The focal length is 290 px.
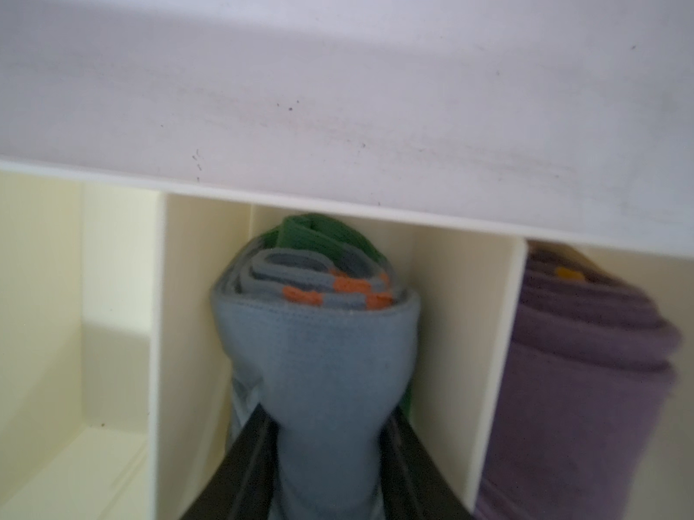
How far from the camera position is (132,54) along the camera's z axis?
0.109 meters

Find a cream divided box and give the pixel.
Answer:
(171, 315)

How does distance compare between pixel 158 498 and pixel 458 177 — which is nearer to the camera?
pixel 158 498

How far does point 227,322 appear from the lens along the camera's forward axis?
0.079m

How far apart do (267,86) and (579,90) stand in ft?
0.416

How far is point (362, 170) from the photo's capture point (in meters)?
0.123

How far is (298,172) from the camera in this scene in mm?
121

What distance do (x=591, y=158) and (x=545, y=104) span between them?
2.9cm

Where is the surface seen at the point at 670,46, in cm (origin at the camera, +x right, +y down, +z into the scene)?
(12.7, -7.9, 12.2)

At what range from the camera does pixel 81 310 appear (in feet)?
0.406

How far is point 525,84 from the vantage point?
121mm

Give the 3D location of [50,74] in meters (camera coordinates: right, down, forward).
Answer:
(-0.124, -0.072, 0.108)

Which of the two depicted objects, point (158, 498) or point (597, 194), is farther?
point (597, 194)

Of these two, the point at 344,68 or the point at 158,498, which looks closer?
the point at 158,498

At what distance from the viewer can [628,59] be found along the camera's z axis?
12.2 cm

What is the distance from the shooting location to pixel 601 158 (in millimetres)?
128

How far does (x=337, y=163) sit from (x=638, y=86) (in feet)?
0.409

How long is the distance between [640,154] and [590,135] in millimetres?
22

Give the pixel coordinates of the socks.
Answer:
[315,351]
